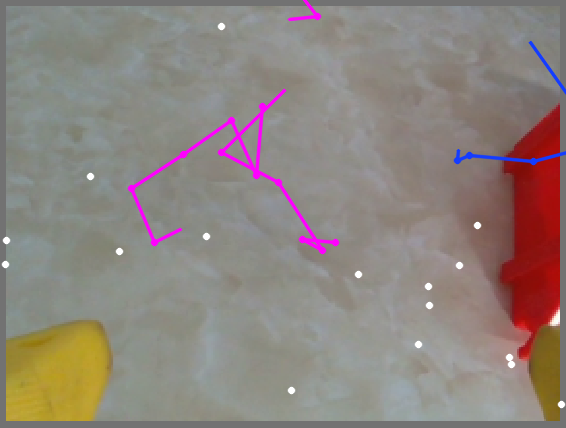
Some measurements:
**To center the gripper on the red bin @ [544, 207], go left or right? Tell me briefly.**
Right!

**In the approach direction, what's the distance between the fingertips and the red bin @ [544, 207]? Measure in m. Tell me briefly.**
Still 0.166 m.

